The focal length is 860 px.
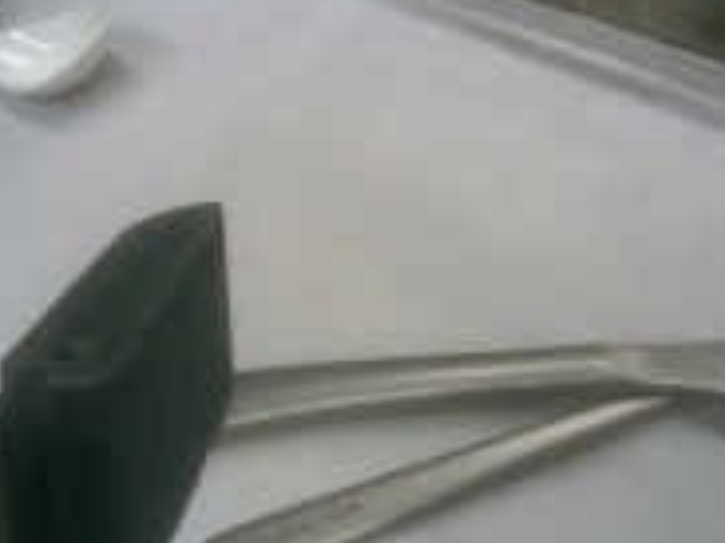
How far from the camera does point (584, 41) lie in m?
0.264

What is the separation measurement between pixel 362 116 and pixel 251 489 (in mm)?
121

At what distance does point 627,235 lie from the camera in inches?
8.50

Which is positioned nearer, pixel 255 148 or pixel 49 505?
pixel 49 505

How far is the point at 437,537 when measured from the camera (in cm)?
18.3

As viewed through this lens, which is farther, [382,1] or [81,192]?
[382,1]

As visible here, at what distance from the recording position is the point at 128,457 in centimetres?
7.0

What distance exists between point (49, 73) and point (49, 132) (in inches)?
0.89

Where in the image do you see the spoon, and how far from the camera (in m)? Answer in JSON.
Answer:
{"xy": [17, 41], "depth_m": 0.319}

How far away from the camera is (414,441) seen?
198 millimetres

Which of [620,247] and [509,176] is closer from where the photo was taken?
[620,247]

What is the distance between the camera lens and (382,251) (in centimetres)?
23.3

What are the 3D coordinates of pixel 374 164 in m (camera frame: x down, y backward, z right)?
(-0.032, -0.254, 0.004)

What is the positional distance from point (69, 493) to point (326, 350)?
15.0 centimetres

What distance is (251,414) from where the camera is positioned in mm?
211

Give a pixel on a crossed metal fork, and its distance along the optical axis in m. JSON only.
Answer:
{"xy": [425, 489], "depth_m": 0.189}

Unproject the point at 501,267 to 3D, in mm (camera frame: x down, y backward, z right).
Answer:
(-1, -220, 36)

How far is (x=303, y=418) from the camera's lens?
0.209m

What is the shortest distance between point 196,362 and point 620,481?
12.2cm
